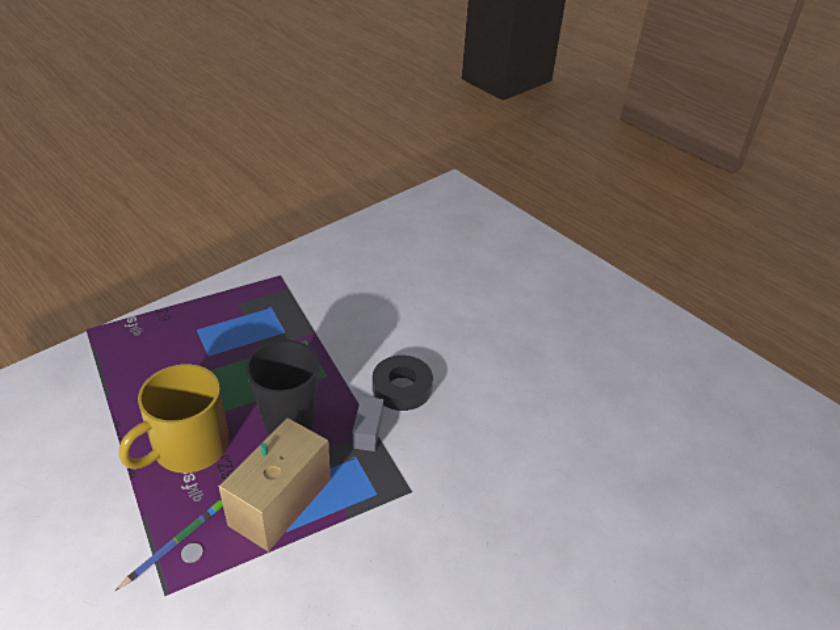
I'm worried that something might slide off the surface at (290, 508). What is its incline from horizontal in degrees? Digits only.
90
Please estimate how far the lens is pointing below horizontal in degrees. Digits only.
42
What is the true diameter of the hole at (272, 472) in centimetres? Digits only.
1.6
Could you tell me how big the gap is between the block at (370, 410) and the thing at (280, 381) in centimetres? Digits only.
4.6
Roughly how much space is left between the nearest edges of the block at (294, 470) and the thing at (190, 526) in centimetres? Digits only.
1.6
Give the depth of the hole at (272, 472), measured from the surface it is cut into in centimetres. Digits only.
0.3
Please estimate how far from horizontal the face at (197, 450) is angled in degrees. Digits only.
90
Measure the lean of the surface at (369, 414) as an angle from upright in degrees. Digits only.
90
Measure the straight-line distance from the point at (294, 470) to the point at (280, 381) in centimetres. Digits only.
14.3
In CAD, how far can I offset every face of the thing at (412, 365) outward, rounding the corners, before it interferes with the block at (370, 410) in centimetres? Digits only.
1.2
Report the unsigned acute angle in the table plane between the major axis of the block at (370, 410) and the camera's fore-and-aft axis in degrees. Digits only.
6
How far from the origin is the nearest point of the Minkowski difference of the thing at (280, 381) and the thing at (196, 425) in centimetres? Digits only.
2.9
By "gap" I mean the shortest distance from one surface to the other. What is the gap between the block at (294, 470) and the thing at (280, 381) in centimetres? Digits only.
1.3
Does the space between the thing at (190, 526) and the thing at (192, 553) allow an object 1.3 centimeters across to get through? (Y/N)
N
